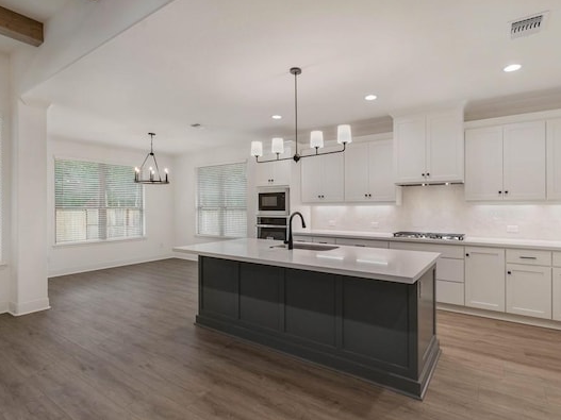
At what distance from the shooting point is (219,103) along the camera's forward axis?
13.3 feet

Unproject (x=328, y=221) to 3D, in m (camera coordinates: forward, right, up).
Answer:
(5.44, 0.87, -0.21)

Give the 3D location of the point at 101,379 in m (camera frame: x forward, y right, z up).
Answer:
(2.49, -1.39, -1.32)

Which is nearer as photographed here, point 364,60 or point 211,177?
point 364,60

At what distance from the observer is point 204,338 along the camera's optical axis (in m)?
3.18

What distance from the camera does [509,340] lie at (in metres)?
2.90

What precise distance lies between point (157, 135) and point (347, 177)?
3.65 metres

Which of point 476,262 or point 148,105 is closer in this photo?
point 476,262

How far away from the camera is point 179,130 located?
218 inches

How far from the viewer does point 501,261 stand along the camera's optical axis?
3360mm

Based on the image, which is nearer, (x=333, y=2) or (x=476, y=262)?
(x=333, y=2)

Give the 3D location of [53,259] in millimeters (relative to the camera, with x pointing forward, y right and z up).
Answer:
(6265, -4350, -971)

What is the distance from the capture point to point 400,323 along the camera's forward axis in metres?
2.18

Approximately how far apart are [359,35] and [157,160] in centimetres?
665

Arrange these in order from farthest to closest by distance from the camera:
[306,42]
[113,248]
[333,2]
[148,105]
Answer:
[113,248], [148,105], [306,42], [333,2]

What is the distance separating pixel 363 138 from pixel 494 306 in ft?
9.32

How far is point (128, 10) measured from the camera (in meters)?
2.44

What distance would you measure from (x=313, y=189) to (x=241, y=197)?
2199mm

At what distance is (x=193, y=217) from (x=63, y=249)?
8.64 feet

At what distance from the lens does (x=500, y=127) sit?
361cm

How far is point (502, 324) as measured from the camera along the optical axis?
3.29 metres

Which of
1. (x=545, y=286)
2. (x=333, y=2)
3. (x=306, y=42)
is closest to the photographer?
(x=333, y=2)

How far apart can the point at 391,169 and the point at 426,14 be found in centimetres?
253
